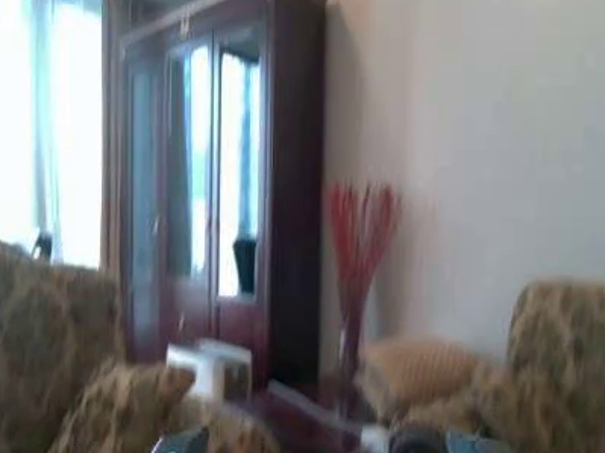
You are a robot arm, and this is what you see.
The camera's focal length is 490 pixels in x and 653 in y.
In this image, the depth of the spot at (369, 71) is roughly 2.67 m.
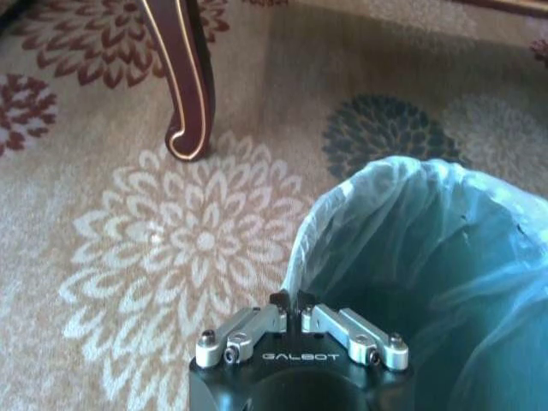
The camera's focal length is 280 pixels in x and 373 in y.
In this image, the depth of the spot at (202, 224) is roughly 0.55 m.
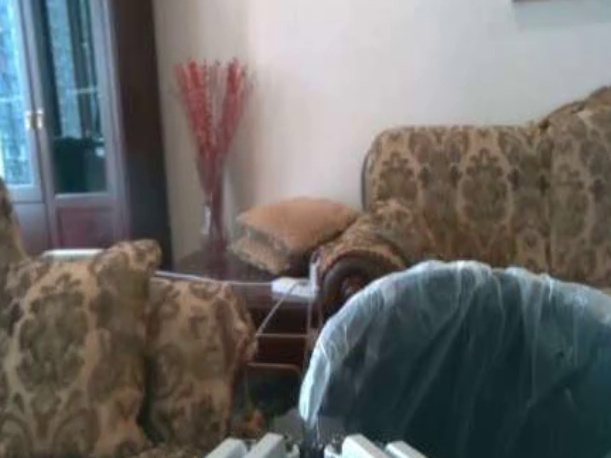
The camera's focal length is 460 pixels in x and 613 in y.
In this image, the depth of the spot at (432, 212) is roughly 2.02 m.
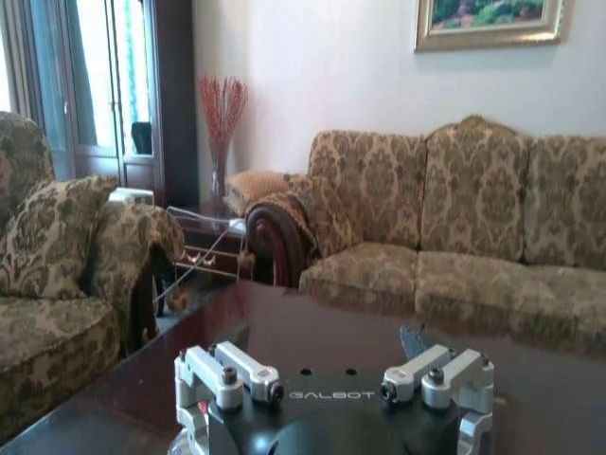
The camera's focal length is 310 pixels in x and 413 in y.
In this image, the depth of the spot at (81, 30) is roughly 2.59 m.
